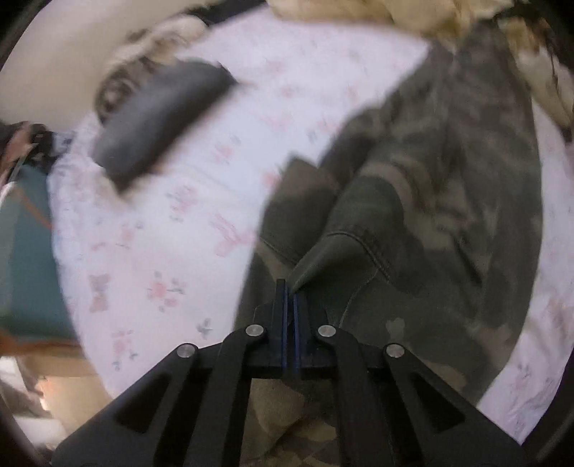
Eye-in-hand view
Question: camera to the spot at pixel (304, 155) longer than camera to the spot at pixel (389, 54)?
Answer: No.

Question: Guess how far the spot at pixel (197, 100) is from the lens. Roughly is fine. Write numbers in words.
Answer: Thirty centimetres.

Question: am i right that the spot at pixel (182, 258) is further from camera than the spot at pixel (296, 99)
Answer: No.

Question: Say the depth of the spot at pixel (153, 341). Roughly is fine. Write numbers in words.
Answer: Twenty centimetres.

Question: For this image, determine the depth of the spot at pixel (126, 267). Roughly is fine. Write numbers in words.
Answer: Twenty-four centimetres.

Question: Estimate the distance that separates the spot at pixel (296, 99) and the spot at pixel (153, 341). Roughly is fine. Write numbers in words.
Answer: Thirty-nine centimetres.

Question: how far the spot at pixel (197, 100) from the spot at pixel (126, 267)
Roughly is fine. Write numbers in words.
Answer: Twenty-nine centimetres.

